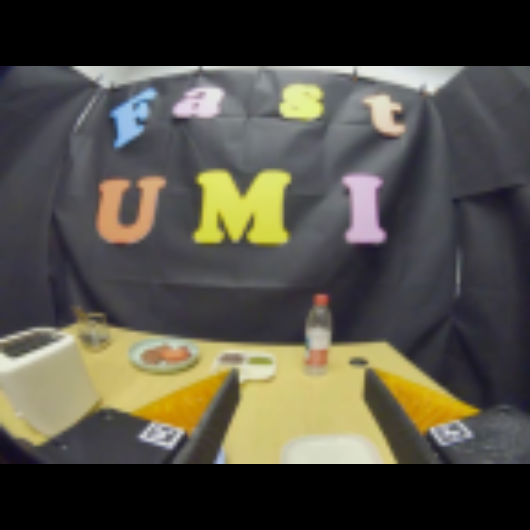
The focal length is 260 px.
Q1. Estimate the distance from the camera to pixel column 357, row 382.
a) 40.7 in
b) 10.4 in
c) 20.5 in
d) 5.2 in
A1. c)

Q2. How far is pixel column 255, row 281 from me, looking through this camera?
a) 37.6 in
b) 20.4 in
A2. a)

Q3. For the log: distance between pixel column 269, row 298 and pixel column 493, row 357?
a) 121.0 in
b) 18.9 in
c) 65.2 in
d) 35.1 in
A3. d)

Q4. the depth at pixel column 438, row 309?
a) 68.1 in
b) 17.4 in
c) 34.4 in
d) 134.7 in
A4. c)

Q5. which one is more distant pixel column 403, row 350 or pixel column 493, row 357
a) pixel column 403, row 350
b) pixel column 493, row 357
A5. a)

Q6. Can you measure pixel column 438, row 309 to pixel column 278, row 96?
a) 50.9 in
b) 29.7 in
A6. a)

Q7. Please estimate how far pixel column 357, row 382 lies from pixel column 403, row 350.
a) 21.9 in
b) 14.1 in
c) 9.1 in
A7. a)

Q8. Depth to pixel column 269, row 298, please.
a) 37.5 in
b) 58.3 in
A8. a)

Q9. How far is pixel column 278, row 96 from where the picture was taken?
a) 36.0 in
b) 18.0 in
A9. a)

